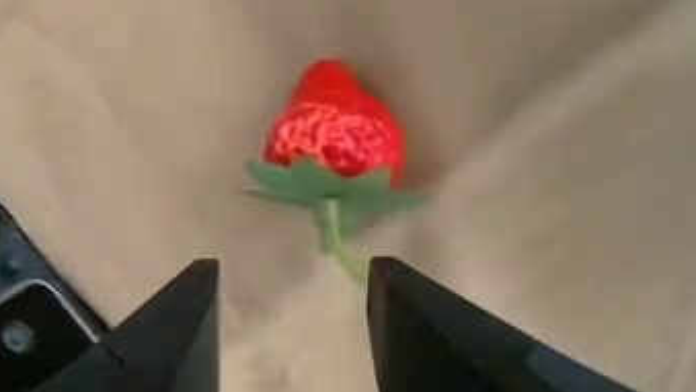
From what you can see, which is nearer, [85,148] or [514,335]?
[514,335]

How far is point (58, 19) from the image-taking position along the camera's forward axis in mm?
182

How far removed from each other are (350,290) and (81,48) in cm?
10.3

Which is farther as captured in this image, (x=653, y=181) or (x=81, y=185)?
(x=81, y=185)

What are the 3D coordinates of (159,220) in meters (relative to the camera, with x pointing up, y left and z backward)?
(-0.007, 0.056, -0.191)

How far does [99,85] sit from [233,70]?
0.134ft

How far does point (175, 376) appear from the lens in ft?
0.22

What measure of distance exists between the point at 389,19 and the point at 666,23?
62 millimetres

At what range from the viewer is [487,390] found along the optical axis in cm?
6.9

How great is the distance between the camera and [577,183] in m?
0.17

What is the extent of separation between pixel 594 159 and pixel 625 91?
17 mm

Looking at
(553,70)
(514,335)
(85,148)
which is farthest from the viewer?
(85,148)

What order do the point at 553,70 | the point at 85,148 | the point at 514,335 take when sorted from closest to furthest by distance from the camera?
the point at 514,335, the point at 553,70, the point at 85,148

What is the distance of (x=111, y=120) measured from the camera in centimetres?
18.6

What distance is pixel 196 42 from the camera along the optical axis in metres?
0.18

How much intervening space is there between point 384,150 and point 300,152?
0.02m

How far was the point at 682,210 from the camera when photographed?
0.17 metres

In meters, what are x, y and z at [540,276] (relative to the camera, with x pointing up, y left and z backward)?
(-0.020, -0.048, -0.180)

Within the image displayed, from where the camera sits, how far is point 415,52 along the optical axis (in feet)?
0.56

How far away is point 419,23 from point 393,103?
21 millimetres

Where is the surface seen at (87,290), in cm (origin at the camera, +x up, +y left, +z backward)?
(-3.0, 8.1, -20.0)

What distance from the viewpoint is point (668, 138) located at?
168 mm
